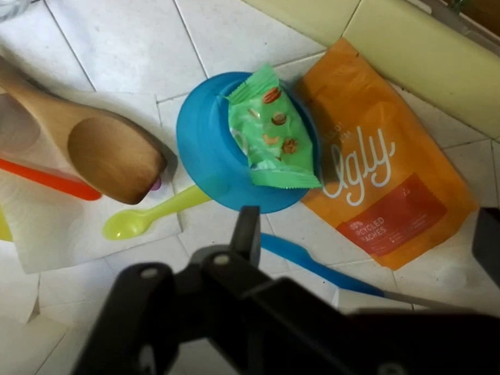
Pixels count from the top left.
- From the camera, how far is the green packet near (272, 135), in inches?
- That's 11.7 inches.
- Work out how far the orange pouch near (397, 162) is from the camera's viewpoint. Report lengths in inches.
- The orange pouch near (397, 162) sits about 12.9 inches away.
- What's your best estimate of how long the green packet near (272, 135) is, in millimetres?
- My estimate is 94 millimetres.
